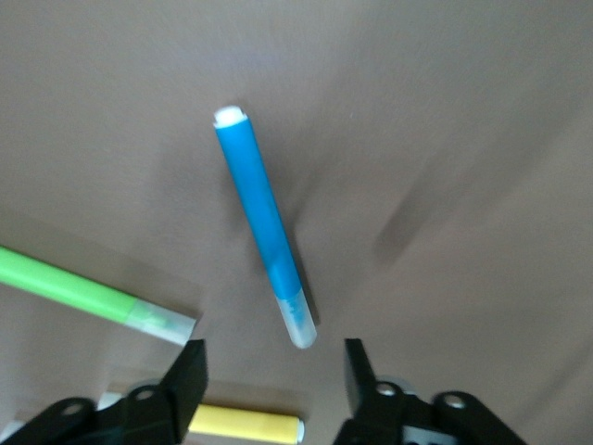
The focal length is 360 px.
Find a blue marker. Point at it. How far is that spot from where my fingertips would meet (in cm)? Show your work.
Where the fingertips would meet: pixel (275, 354), depth ~ 16.4 cm
Blue marker: pixel (233, 127), depth ~ 14.6 cm
Forward = object depth - fingertip depth = 14.6 - 16.4 = -1.8 cm
Right of the fingertips ~ -1.5 cm
Down from the fingertips ~ -9.9 cm
Straight-line distance = sqrt(forward**2 + right**2 + down**2) = sqrt((-1.8)**2 + (-1.5)**2 + (-9.9)**2) = 10.2 cm
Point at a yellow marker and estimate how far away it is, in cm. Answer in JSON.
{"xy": [217, 421], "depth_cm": 22.7}
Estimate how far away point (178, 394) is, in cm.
12.1
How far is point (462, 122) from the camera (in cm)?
16.5
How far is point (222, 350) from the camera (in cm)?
21.4
